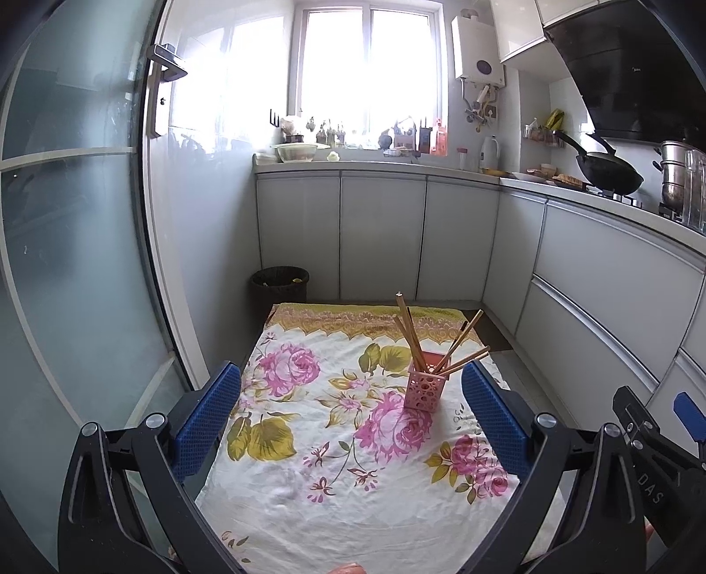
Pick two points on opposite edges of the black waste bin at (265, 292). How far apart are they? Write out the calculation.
True size ≈ 25.0 cm
Edge pixels: (254, 298), (309, 277)
Apparent size = √((309 - 254)² + (298 - 277)²) = 59 px
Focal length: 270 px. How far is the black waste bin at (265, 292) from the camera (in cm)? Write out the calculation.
Depth = focal length × true size / apparent size = 270 × 25.0 / 59 = 114.4 cm
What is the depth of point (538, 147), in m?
1.250
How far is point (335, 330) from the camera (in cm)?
74.3
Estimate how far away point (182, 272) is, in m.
0.618
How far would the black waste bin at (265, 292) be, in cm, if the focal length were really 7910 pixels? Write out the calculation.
Depth = focal length × true size / apparent size = 7910 × 25.0 / 59 = 3351.7 cm
